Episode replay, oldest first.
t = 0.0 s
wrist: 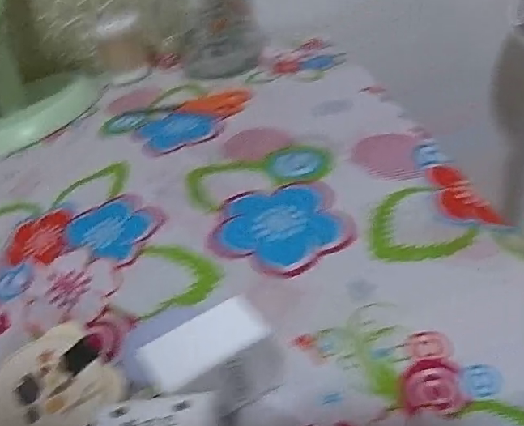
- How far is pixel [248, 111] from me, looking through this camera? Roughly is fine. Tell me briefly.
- The distance between the lens and pixel [248, 111] is 42 centimeters.
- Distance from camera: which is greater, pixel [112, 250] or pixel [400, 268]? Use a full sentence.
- Checking pixel [112, 250] against pixel [400, 268], the farther from the camera turns out to be pixel [112, 250].
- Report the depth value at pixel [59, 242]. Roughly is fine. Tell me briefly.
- The depth of pixel [59, 242] is 31 centimeters.
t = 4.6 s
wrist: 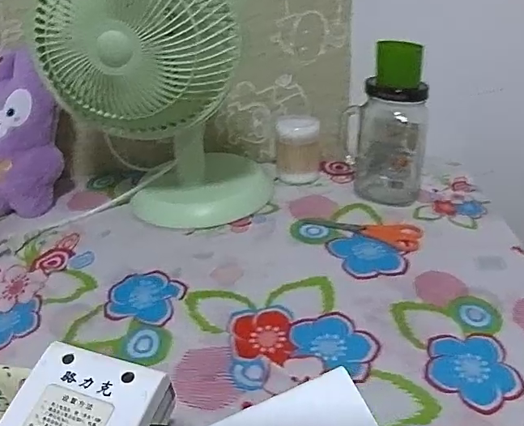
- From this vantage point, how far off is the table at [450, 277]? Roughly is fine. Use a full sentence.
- The z-distance from the camera to the table at [450, 277] is 45 centimeters.
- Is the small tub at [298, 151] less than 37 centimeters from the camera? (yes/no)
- No.
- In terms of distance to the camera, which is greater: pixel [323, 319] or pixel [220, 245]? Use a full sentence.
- Of the two, pixel [323, 319] and pixel [220, 245], the farther is pixel [220, 245].
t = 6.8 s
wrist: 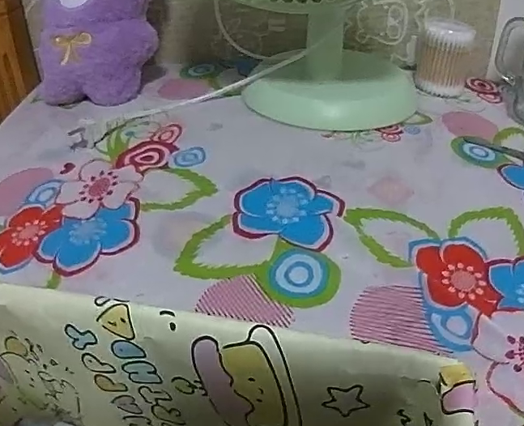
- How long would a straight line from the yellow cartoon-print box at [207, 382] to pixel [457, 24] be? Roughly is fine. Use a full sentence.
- A straight line from the yellow cartoon-print box at [207, 382] to pixel [457, 24] would be 48 centimeters long.
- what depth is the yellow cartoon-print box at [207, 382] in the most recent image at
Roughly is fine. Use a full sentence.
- Seen from the camera, the yellow cartoon-print box at [207, 382] in the most recent image lies at a depth of 15 centimeters.
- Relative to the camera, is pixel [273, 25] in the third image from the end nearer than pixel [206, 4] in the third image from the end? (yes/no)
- No.
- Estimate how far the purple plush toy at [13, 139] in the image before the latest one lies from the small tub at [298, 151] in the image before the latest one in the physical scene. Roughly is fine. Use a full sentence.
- The small tub at [298, 151] in the image before the latest one and the purple plush toy at [13, 139] in the image before the latest one are 36 centimeters apart.
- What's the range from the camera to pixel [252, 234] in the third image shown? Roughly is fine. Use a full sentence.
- Pixel [252, 234] in the third image shown sits 32 centimeters from the camera.
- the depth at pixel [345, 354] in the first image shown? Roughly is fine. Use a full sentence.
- The estimated depth of pixel [345, 354] in the first image shown from the camera is 21 centimeters.
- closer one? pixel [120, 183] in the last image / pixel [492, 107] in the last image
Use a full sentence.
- Out of pixel [120, 183] in the last image and pixel [492, 107] in the last image, closest to the camera is pixel [120, 183] in the last image.
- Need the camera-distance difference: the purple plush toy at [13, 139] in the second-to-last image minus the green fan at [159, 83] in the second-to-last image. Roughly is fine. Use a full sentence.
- Seen from the camera, the purple plush toy at [13, 139] in the second-to-last image lies further off than the green fan at [159, 83] in the second-to-last image by about 13 centimeters.
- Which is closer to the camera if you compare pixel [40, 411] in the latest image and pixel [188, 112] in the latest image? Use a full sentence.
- Checking pixel [40, 411] in the latest image against pixel [188, 112] in the latest image, the one with less depth is pixel [40, 411] in the latest image.
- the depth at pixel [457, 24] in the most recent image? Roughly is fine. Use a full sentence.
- The range from the camera to pixel [457, 24] in the most recent image is 48 centimeters.
